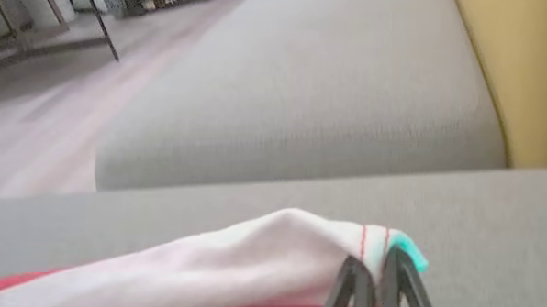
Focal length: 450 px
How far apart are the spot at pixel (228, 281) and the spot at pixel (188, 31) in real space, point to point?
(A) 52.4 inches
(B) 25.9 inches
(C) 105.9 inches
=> C
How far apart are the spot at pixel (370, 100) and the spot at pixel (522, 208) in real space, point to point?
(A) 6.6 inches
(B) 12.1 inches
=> B
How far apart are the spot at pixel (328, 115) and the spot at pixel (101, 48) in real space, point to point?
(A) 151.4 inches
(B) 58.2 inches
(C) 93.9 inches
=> C
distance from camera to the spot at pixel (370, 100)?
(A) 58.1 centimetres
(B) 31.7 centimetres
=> A
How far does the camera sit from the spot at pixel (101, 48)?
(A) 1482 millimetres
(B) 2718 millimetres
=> B
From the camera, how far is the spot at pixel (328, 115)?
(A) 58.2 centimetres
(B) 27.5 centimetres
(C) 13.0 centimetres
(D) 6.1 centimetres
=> A
